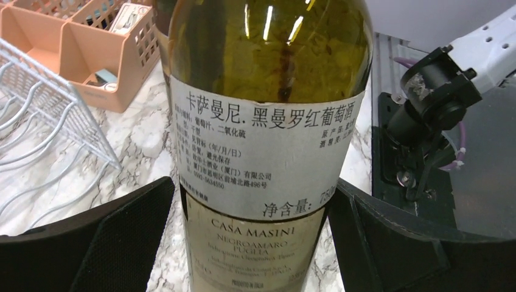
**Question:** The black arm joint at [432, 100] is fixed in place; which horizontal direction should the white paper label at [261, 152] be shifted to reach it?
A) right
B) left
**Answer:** A)

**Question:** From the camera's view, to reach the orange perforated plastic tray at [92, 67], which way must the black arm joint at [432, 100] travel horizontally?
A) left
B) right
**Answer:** A)

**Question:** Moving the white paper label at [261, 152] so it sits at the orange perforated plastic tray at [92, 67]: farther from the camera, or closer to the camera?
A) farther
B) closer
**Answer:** A)

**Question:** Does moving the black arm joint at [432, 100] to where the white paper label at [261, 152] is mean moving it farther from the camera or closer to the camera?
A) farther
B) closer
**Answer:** B)

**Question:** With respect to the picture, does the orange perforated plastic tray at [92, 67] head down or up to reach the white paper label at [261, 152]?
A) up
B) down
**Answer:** B)

